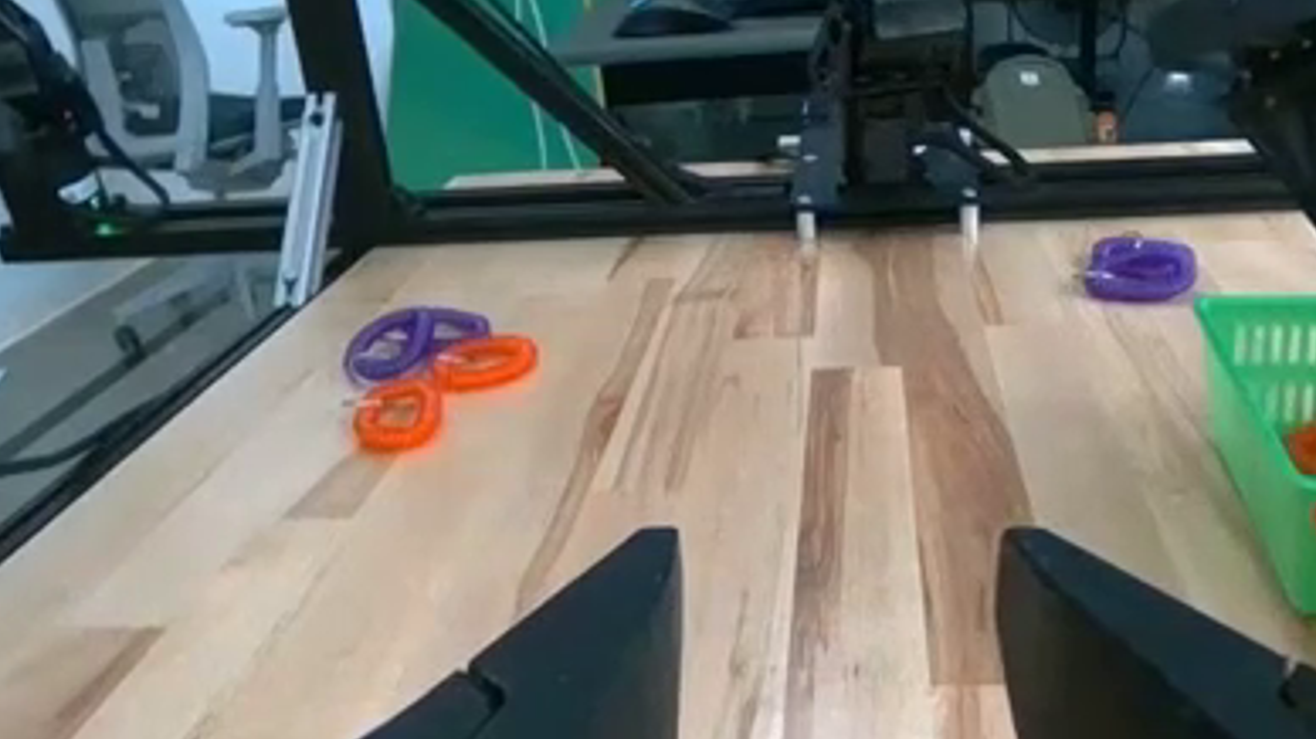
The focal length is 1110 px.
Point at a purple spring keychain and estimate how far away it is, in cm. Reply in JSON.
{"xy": [1144, 272], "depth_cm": 62.0}
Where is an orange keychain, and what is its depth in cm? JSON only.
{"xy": [479, 364], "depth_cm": 56.4}
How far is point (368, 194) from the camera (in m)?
0.76
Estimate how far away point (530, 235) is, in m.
0.77
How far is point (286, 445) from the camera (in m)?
0.52
